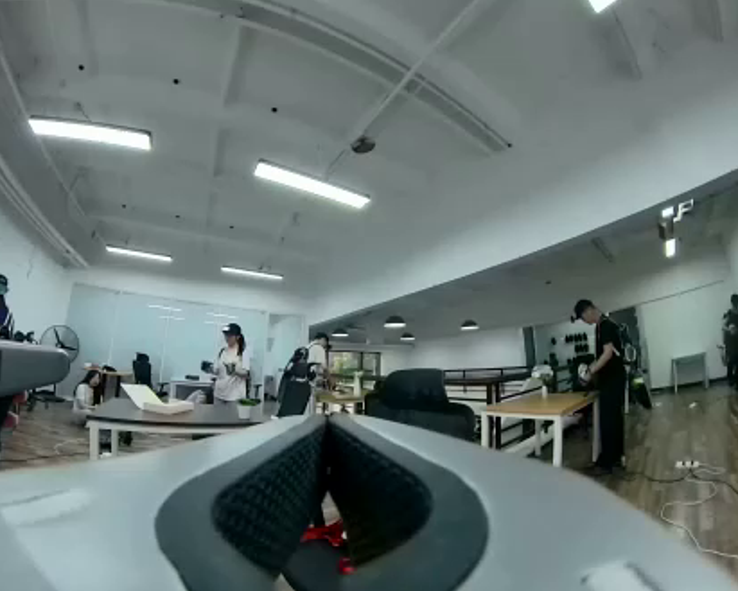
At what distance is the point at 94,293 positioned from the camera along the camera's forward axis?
3851 mm

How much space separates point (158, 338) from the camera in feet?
14.66

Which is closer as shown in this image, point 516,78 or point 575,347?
point 516,78

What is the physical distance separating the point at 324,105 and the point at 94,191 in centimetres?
416.6

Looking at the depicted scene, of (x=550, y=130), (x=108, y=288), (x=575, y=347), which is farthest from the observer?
(x=575, y=347)

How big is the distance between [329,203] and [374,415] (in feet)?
11.93

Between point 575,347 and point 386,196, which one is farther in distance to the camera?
point 575,347

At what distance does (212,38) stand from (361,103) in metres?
1.53

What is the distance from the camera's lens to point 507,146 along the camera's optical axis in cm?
266.1

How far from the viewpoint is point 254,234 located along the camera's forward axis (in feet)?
16.54

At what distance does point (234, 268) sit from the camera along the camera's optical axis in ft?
15.12

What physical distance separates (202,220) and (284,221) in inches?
62.83

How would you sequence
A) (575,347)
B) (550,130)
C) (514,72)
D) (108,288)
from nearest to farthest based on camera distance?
1. (514,72)
2. (550,130)
3. (108,288)
4. (575,347)

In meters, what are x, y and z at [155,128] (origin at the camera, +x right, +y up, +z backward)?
(-2.440, 1.960, -2.238)

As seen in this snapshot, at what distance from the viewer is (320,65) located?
1.94 metres

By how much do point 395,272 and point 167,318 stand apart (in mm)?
4620

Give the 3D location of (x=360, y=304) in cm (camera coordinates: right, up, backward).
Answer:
(-15.8, -16.4, -488.0)

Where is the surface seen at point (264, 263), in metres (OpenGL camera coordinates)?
(-2.461, 0.761, -6.078)

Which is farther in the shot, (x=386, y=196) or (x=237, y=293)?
(x=237, y=293)

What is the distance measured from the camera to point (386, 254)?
442.2 centimetres

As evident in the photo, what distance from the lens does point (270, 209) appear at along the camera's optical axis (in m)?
4.23

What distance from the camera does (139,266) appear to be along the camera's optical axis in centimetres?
447.6

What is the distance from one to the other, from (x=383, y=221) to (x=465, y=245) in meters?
1.80
